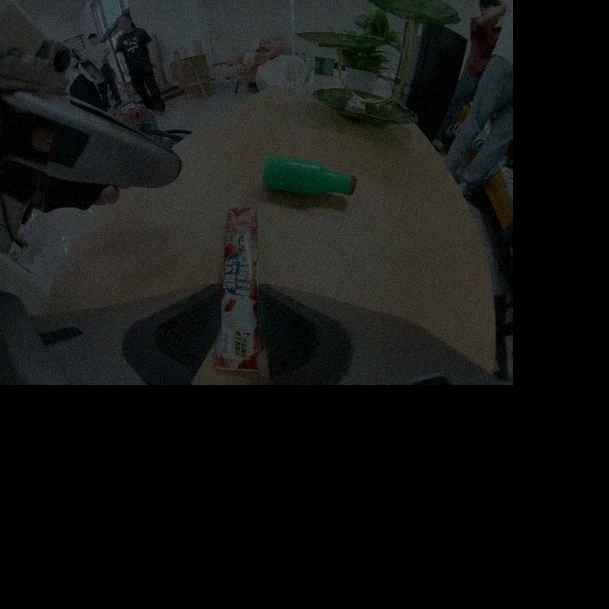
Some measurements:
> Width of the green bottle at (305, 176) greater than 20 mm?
Yes
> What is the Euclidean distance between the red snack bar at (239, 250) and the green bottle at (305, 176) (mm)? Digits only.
92
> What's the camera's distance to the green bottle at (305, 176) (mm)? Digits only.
149
